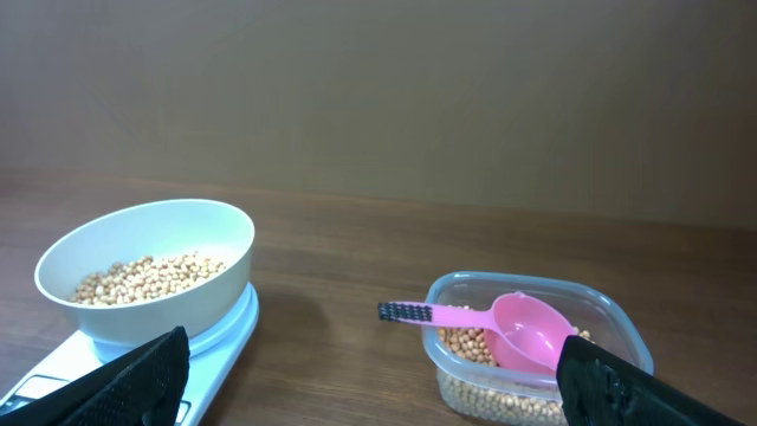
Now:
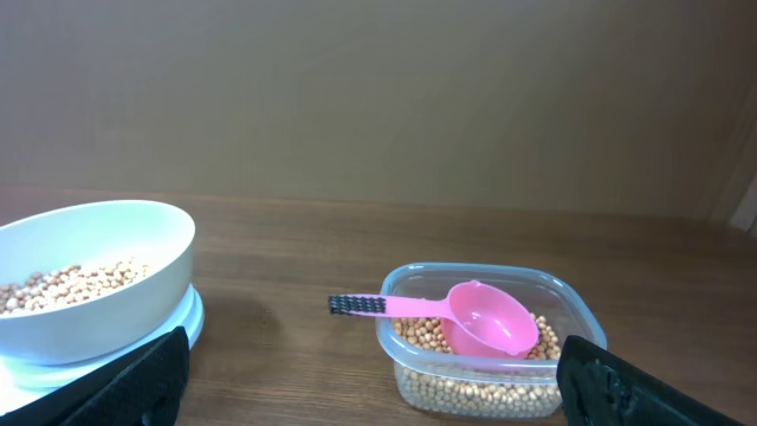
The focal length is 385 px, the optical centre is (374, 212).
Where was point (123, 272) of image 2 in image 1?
[189, 266]
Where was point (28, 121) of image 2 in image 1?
[103, 117]
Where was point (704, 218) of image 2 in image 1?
out of view
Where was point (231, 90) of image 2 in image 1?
[284, 90]
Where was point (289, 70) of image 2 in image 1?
[339, 71]
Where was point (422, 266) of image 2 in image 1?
[468, 275]
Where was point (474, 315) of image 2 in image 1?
[517, 326]
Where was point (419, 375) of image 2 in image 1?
[461, 383]
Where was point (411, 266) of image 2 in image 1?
[456, 275]
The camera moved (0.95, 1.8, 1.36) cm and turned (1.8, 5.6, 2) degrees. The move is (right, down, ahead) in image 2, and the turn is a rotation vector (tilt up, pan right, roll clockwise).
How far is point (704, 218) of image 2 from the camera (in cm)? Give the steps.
Match in image 1: out of view, so can't triangulate
Depth ≈ 62.1 cm
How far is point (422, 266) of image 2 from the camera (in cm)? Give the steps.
Match in image 1: (468, 275)
Lens distortion: small
Without the rotation = (468, 275) rotated by (-1.8, -5.6, -2) degrees = (432, 284)
Disparity in y = 284 - 266 = 18 px
Pixels from centre = 284 - 212 = 72 px
Depth = (focal length × move down - pixels from centre × move ahead) / disparity = (385 × 1.8 - 72 × 1.36) / 18 = (693 - 97.92) / 18 = 595.08 / 18 = 33.1 cm
